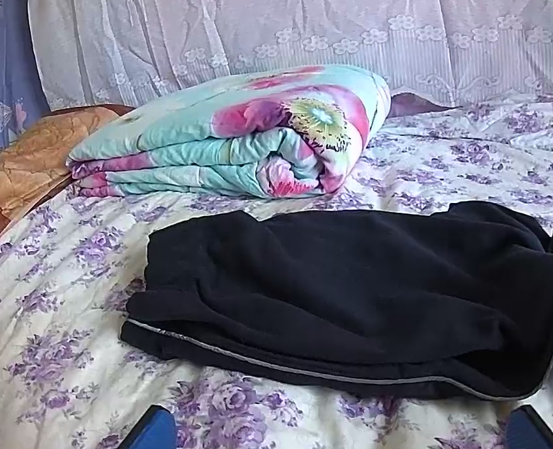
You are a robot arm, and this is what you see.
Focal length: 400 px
<question>The spot at pixel (387, 356) or the spot at pixel (237, 23): which one is farther away from the camera?</question>
<answer>the spot at pixel (237, 23)</answer>
<question>The spot at pixel (444, 369) or the spot at pixel (322, 32): which one is farther away from the camera?</question>
<answer>the spot at pixel (322, 32)</answer>
<question>The spot at pixel (537, 341) or the spot at pixel (117, 130): which one is farther away from the camera?</question>
<answer>the spot at pixel (117, 130)</answer>
<question>Along the viewing direction, how far away is the spot at pixel (434, 339)?</question>
<answer>about 209 mm</answer>
<question>what's the real distance the spot at pixel (322, 32) to the spot at pixel (387, 356)</question>
<answer>about 747 mm</answer>
